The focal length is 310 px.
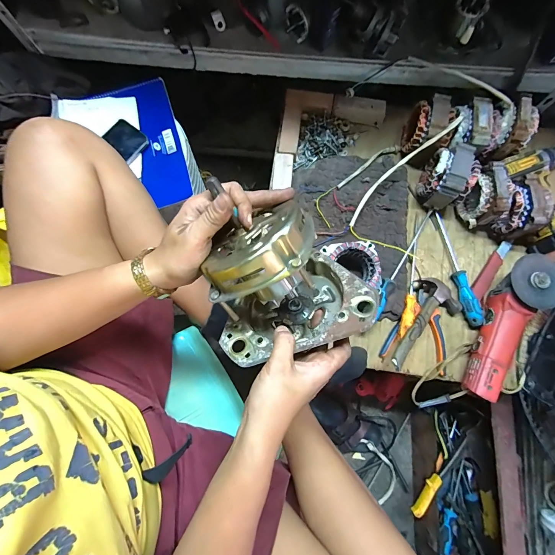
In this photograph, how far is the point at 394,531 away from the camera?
369 millimetres

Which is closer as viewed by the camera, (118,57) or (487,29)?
(487,29)

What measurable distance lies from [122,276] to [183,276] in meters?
0.063

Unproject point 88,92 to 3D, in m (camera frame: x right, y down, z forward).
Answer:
(-0.431, -0.423, 0.697)

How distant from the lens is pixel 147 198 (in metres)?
0.463

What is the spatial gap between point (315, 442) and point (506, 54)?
34.43 inches

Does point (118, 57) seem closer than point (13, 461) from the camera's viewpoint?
No

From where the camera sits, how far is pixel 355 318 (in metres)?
0.307

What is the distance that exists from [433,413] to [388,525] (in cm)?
50.0

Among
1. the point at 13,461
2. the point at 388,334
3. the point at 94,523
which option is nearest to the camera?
the point at 13,461

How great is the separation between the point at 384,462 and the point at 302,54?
1046 mm

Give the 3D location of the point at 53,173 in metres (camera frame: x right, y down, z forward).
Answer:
(-0.286, -0.134, 0.391)

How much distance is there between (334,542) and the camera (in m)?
0.365

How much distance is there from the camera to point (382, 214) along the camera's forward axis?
25.39 inches

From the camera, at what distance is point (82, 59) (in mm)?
682

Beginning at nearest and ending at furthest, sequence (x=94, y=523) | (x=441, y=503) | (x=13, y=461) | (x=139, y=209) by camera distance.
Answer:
(x=13, y=461)
(x=94, y=523)
(x=139, y=209)
(x=441, y=503)

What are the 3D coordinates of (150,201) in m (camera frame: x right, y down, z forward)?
(-0.195, -0.116, 0.467)

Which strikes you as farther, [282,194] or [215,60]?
[215,60]

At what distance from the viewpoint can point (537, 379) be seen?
1.855 feet

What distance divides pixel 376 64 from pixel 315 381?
671 millimetres

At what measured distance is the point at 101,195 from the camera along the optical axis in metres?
0.425

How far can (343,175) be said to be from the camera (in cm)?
66.4

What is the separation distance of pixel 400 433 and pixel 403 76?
914mm
